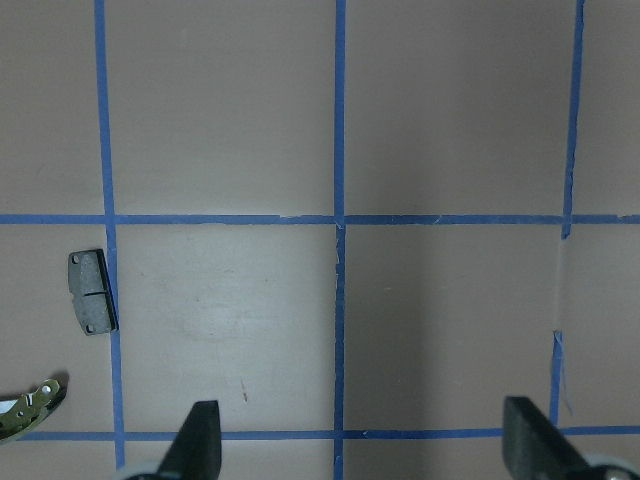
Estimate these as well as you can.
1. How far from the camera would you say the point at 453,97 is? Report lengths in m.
0.474 m
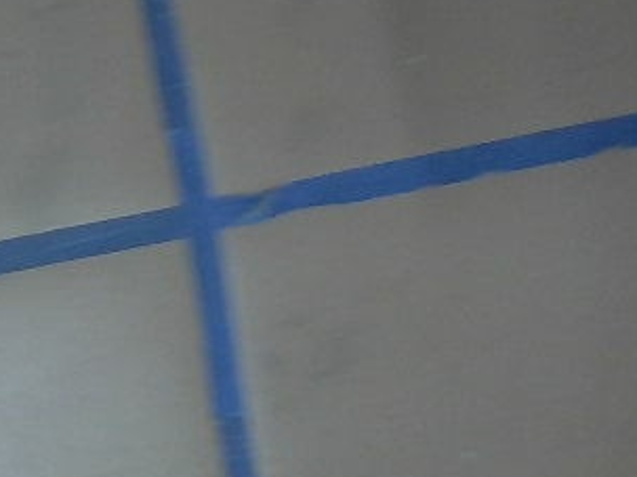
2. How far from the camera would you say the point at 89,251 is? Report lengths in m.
0.290 m
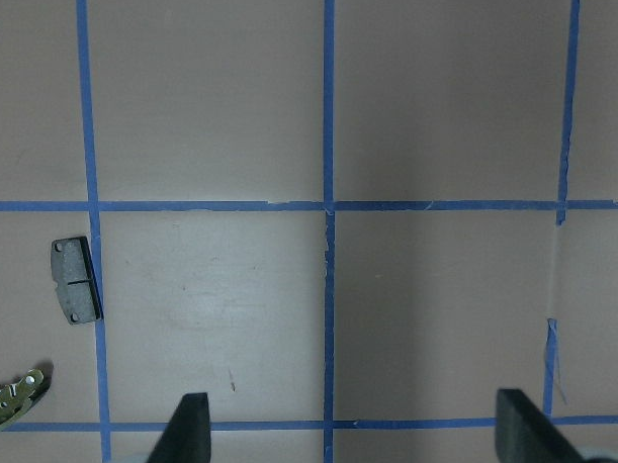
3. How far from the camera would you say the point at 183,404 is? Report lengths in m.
0.136 m
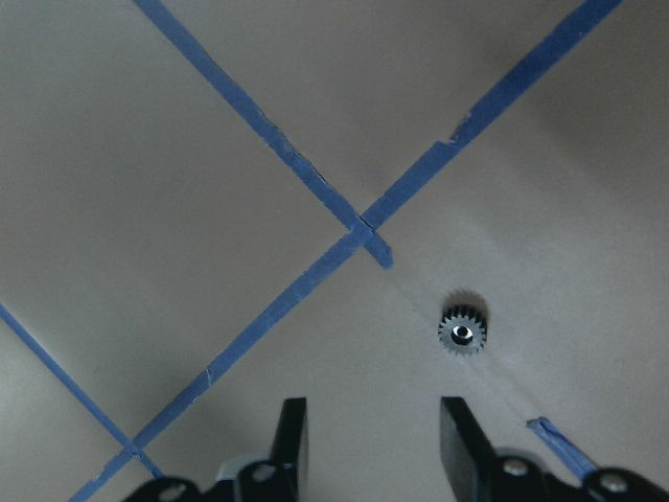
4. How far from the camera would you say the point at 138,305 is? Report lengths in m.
0.294 m
